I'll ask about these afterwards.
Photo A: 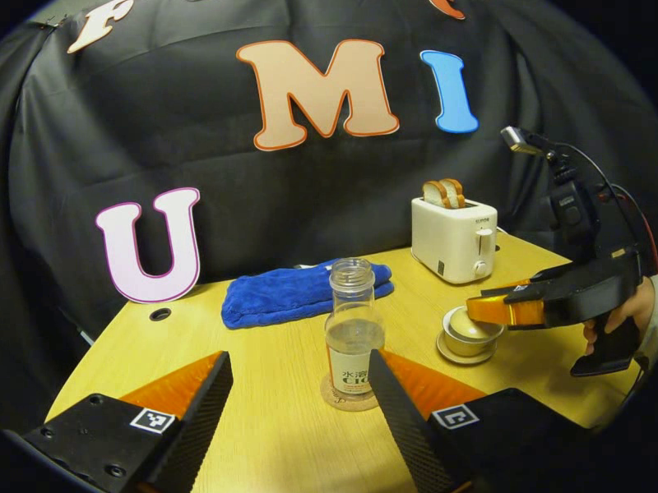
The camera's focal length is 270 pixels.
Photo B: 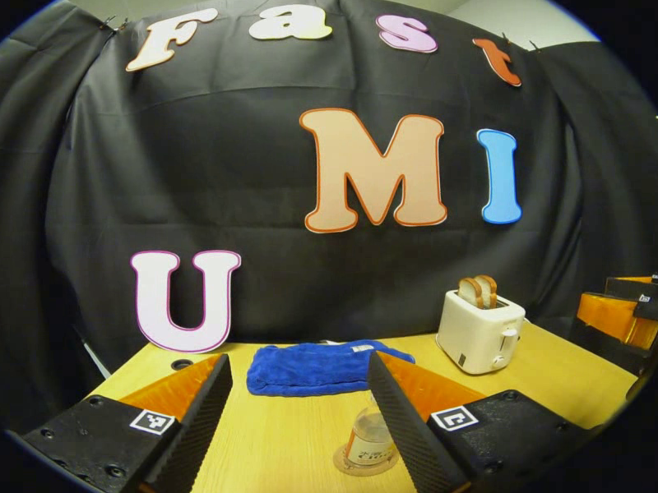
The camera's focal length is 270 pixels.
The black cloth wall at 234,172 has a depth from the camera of 20.5 in.
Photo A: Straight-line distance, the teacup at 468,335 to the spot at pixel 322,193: 17.8 in.
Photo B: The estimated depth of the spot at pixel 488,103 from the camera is 21.7 in.
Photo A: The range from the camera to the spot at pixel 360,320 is 8.3 in.
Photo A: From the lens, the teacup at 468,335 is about 10.4 in away.
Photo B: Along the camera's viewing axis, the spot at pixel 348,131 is 20.6 in out.
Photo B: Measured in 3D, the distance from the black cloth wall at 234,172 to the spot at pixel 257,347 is 18.9 in.
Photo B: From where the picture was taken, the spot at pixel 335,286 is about 23.9 in away.
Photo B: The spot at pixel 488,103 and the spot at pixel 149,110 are 36.3 in apart.
